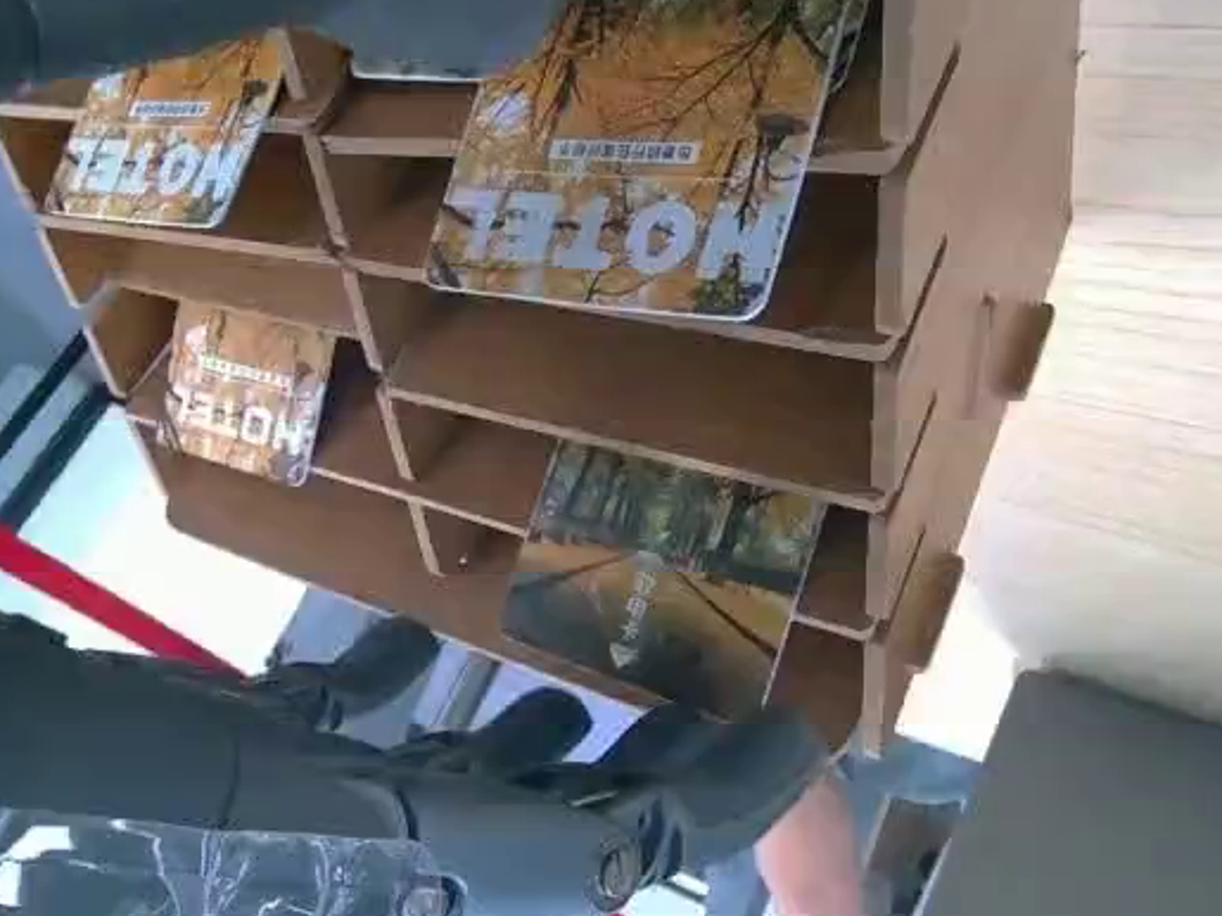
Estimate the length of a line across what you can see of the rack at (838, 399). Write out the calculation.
Physical size ≈ 21.4 cm
Edge pixels: (73, 296), (1042, 342)
Apparent size = √((1042 − 73)² + (342 − 296)²) = 970 px
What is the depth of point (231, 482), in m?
0.254
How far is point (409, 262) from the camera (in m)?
0.170
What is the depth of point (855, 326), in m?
0.132
